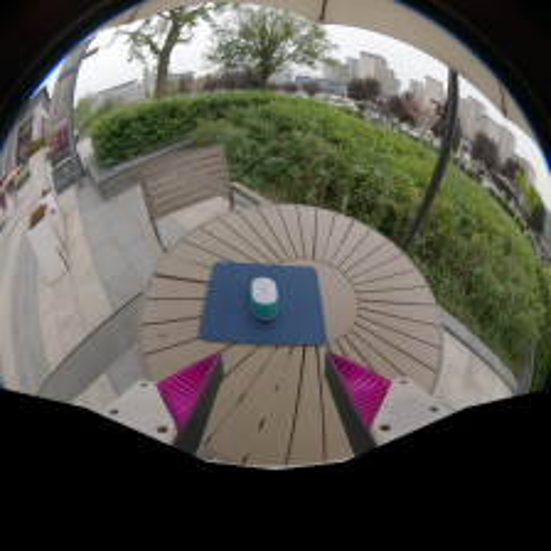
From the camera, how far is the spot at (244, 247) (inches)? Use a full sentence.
The spot at (244, 247) sits 22.7 in from the camera.
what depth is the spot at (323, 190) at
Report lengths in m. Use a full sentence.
The camera sees the spot at (323, 190) at a depth of 1.855 m.
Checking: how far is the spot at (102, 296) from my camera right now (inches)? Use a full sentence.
The camera sees the spot at (102, 296) at a depth of 45.7 in.
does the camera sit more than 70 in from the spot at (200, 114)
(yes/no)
yes
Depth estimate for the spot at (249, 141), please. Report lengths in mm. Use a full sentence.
The range from the camera to the spot at (249, 141) is 2070 mm.
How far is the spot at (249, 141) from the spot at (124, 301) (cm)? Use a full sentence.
distance from the spot at (249, 141) to the spot at (124, 301) is roughly 203.1 cm
